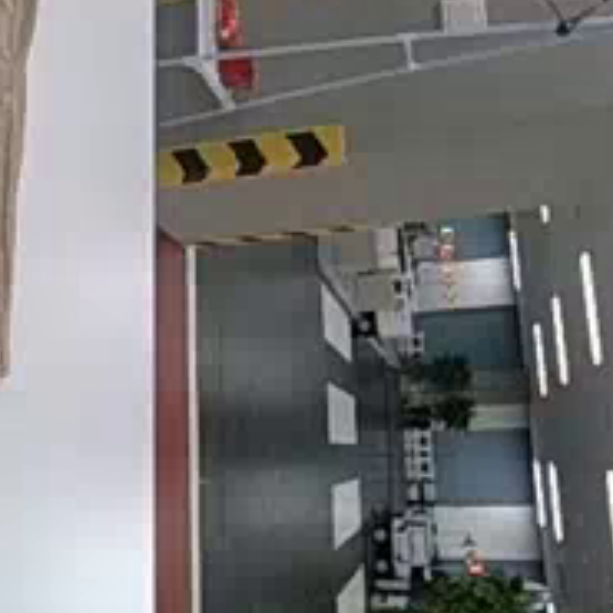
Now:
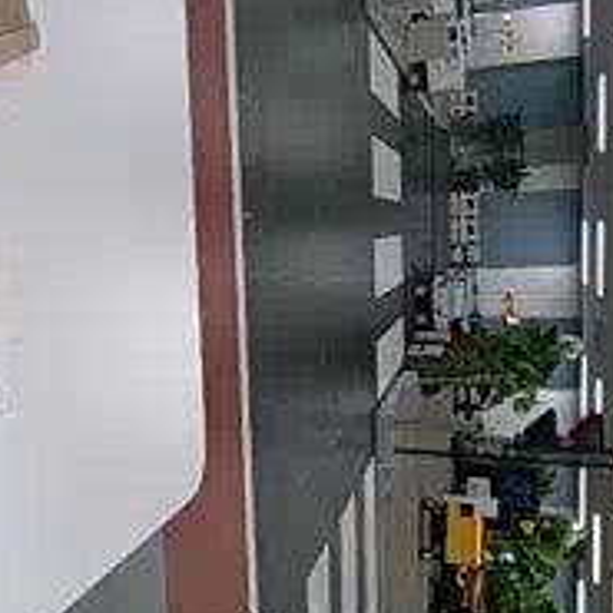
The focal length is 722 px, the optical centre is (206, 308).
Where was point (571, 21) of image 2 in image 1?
[503, 274]
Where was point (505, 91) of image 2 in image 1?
[449, 333]
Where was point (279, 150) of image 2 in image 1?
[237, 407]
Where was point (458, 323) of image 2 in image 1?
[420, 571]
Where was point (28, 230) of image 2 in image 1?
out of view
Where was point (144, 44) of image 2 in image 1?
[103, 521]
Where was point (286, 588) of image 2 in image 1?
out of view
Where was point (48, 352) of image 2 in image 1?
out of view
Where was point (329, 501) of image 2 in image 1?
out of view
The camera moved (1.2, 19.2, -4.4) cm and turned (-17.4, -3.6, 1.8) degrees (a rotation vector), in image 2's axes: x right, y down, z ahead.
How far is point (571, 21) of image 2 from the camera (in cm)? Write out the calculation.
Same point in image 1: (503, 274)
Lens distortion: small
With the camera's turn undone = (503, 274) rotated by (17.4, 3.6, -1.8) degrees = (575, 28)
Parallax in y = 28 - 21 = 7 px, too small to triangulate
Estimated depth ≈ 1204.9 cm
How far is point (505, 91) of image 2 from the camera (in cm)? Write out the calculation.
Same point in image 1: (449, 333)
Lens distortion: small
With the camera's turn undone = (449, 333) rotated by (17.4, 3.6, -1.8) degrees = (509, 98)
Parallax in y = 98 - 91 = 7 px, too small to triangulate
Estimated depth ≈ 1270.0 cm
